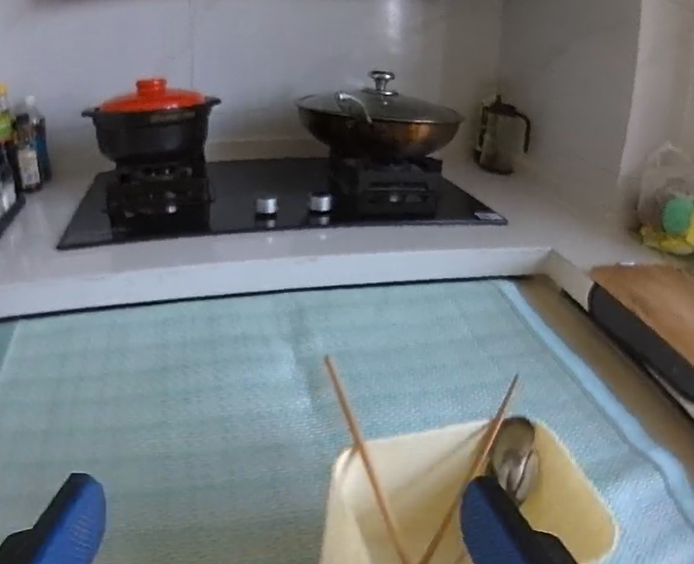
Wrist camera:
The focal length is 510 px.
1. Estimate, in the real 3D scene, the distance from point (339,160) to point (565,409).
About 64.9 cm.
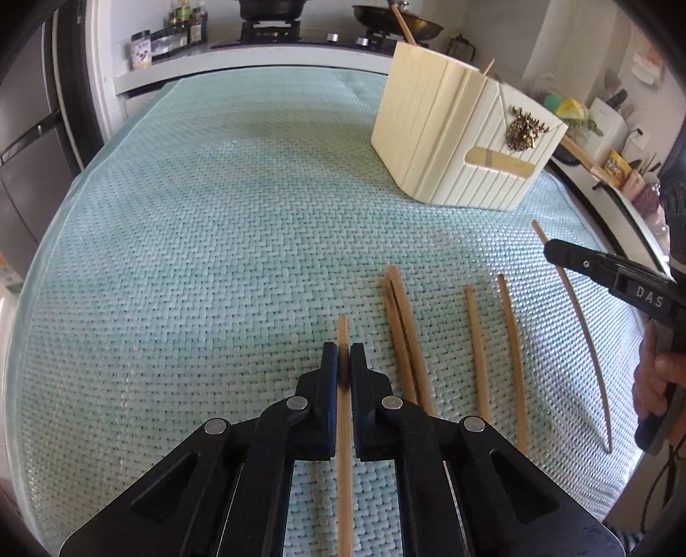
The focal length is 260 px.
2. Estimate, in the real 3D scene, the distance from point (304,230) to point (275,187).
About 5.4 cm.
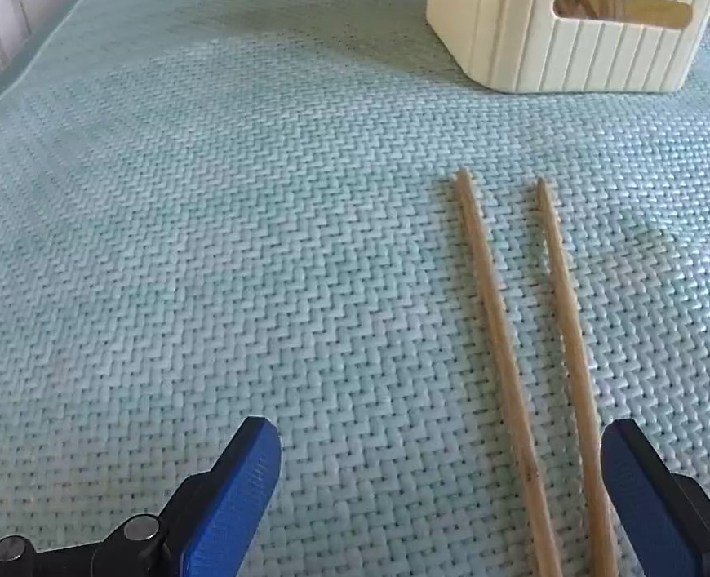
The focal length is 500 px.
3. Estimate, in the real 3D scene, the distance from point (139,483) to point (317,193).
About 13.3 cm.
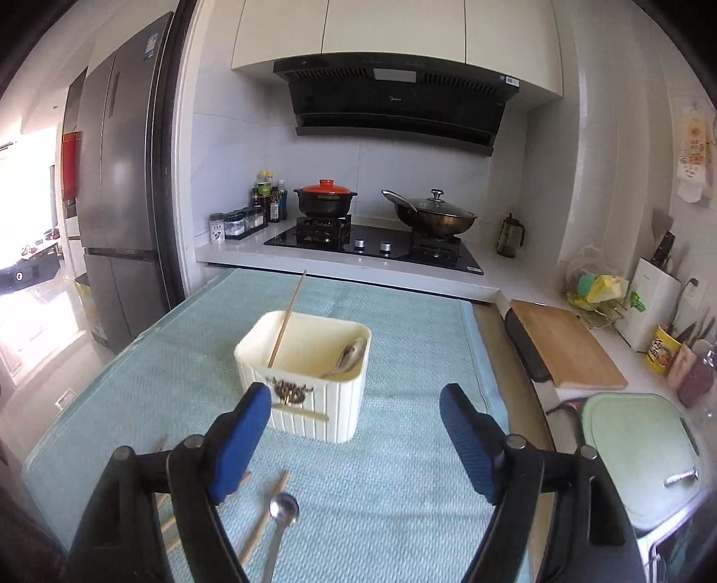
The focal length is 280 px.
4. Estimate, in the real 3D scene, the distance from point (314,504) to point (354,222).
About 121.1 cm.
